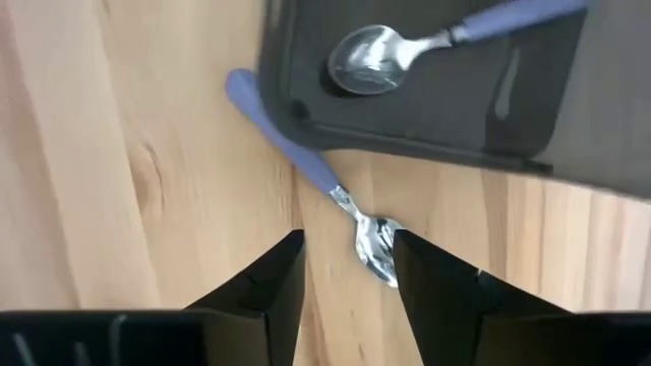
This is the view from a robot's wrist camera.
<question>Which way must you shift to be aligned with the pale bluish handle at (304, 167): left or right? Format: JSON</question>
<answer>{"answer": "left"}</answer>
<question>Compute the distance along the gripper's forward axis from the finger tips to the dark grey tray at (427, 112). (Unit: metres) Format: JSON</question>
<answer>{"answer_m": 0.107}</answer>
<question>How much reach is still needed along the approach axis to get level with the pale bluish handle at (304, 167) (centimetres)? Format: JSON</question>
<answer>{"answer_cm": 8.9}</answer>
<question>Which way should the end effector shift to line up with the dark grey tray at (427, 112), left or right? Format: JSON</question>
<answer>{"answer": "right"}</answer>
